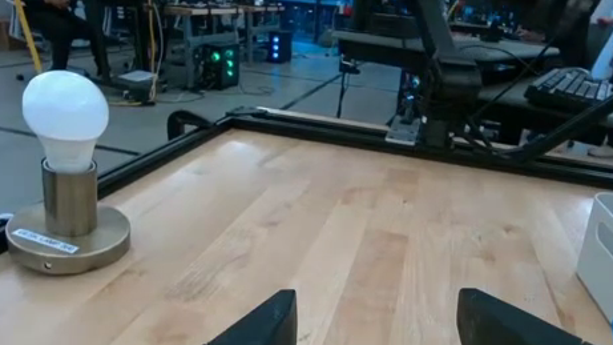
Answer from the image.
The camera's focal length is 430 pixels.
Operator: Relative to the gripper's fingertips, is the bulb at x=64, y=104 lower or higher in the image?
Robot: higher
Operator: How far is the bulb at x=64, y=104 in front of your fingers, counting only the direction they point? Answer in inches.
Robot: 9.3
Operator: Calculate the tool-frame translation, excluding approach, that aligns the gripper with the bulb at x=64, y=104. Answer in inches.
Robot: 8.5 to the left / 1.3 up
